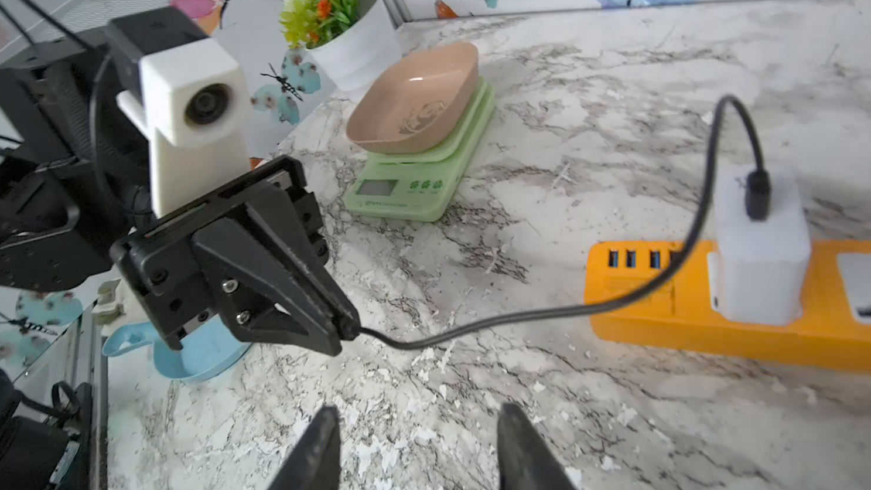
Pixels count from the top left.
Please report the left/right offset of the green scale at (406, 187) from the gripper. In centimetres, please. 0.4 cm to the left
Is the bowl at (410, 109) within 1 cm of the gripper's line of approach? No
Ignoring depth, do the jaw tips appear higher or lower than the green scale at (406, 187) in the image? Lower
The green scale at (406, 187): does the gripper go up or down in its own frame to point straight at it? Down
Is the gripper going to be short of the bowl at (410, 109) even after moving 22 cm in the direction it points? Yes
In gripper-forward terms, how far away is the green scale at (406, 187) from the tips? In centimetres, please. 30.5 cm
